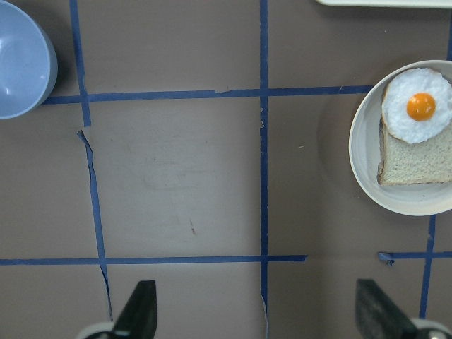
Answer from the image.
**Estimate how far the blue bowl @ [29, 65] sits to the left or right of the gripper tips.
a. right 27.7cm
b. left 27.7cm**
b

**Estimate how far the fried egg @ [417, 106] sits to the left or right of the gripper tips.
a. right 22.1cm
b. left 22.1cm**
a

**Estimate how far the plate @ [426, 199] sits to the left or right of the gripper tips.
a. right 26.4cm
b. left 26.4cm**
a

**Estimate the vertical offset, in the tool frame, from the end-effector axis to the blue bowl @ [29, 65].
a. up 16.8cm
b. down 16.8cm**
a

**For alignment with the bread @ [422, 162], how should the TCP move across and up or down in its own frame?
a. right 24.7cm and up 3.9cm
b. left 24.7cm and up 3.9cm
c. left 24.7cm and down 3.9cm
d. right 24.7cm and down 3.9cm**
a

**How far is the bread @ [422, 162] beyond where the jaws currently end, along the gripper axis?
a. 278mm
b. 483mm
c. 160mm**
a

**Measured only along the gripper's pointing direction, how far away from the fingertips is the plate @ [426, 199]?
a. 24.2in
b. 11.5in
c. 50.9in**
b

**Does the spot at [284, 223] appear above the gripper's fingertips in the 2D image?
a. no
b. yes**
b

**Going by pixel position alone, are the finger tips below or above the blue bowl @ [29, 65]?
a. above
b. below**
b

